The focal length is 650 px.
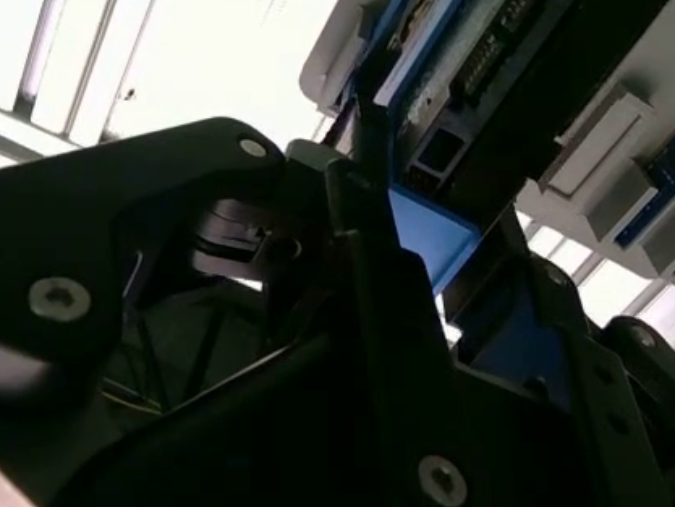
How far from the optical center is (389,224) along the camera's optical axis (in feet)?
0.343

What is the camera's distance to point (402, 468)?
64mm

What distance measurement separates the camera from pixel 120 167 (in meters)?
0.090

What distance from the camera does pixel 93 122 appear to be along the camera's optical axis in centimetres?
30.4

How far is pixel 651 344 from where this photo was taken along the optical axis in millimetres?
114

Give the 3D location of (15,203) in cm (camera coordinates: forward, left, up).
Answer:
(7.7, 3.8, 0.6)

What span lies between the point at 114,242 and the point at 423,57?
8.7 cm

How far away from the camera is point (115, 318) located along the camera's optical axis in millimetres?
70

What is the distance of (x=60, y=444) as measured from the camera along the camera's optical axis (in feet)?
0.217

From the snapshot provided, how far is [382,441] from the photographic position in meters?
0.065

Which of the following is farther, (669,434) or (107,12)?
(107,12)

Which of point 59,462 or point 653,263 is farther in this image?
point 653,263

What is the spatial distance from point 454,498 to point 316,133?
24.7cm

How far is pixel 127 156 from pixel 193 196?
1.1 cm

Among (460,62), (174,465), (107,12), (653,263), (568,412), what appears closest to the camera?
(174,465)

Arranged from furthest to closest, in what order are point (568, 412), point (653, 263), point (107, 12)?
point (653, 263) → point (107, 12) → point (568, 412)

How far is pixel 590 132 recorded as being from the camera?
0.875 ft

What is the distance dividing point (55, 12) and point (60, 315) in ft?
0.825

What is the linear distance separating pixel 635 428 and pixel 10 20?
0.958 feet

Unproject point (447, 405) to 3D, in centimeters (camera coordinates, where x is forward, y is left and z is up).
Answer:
(7.3, -1.2, -1.7)

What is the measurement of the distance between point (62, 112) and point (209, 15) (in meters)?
0.088

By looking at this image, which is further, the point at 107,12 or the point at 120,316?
the point at 107,12

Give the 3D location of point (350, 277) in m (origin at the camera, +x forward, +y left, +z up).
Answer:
(0.087, -0.002, -0.003)
